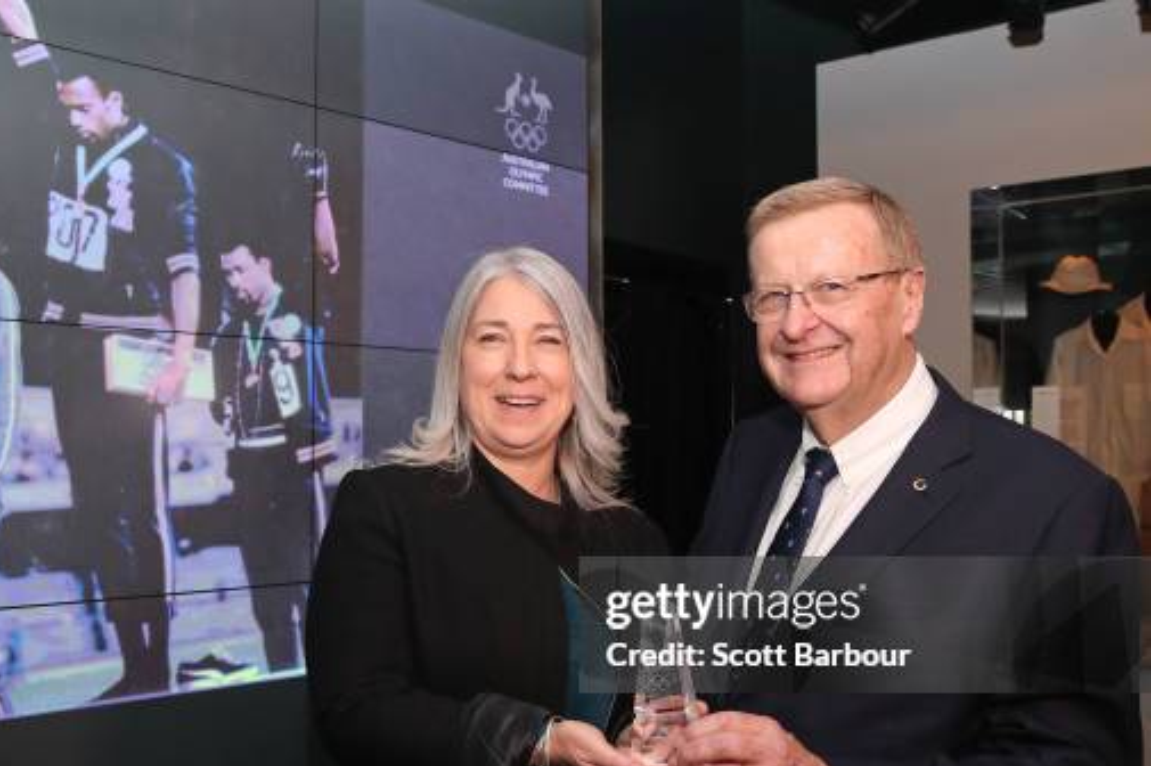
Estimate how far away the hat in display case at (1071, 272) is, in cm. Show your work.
Edges: (1040, 284), (1110, 284)
True size: about 30.8 cm
Size in the image = 1110 - 1040 = 70 px
Focal length: about 1140 px
Depth = focal length * true size / size in the image = 1140 * 30.8 / 70 = 501.6 cm
